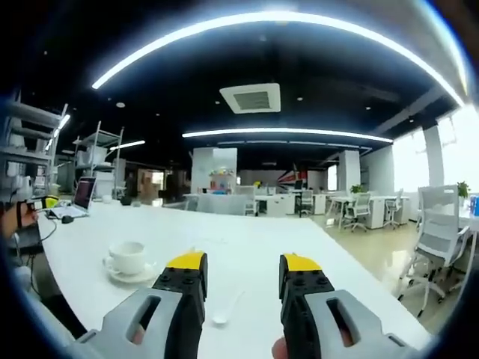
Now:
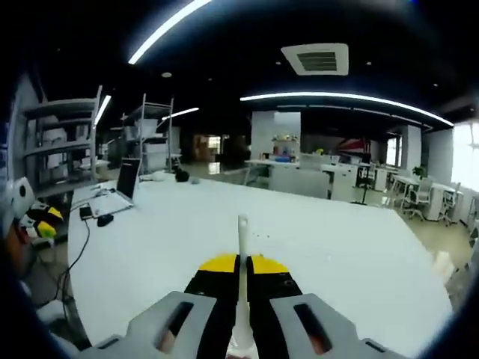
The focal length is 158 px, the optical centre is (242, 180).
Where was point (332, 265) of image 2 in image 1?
[226, 246]
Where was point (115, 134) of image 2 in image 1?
[66, 159]
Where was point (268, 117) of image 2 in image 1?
[207, 154]
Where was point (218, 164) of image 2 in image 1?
[161, 200]
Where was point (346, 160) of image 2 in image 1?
[283, 190]
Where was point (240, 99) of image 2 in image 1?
[182, 135]
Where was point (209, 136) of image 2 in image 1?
[153, 171]
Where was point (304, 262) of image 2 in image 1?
[205, 244]
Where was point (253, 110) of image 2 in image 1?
[194, 146]
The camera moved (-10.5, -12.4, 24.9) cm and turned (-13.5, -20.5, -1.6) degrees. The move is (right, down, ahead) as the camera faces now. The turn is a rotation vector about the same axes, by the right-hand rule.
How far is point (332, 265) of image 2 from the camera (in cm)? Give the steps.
Match in image 1: (226, 246)
Lens distortion: too large to triangulate
Depth by eye: about 33.9 cm
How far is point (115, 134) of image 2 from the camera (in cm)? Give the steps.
Match in image 1: (66, 159)
Lens distortion: too large to triangulate
Depth by eye: about 434.8 cm
